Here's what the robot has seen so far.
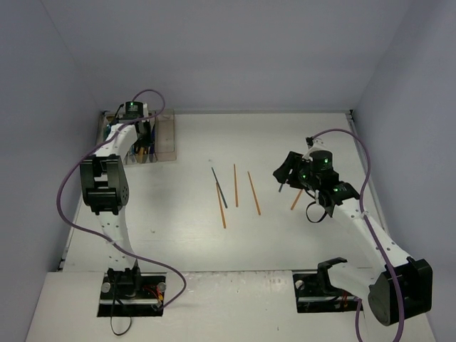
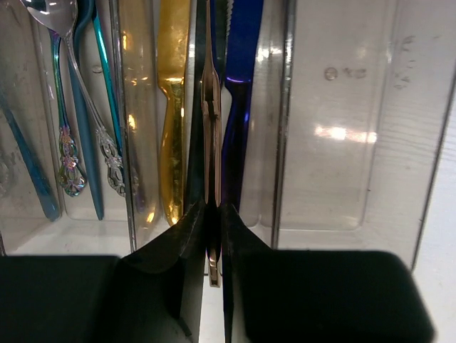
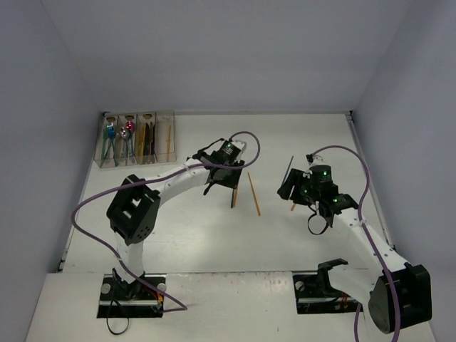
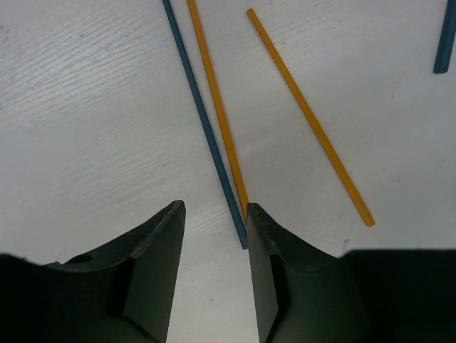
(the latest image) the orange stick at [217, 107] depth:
18.9 cm
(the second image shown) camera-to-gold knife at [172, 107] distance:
18.7 cm
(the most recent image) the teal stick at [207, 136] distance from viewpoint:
19.4 cm
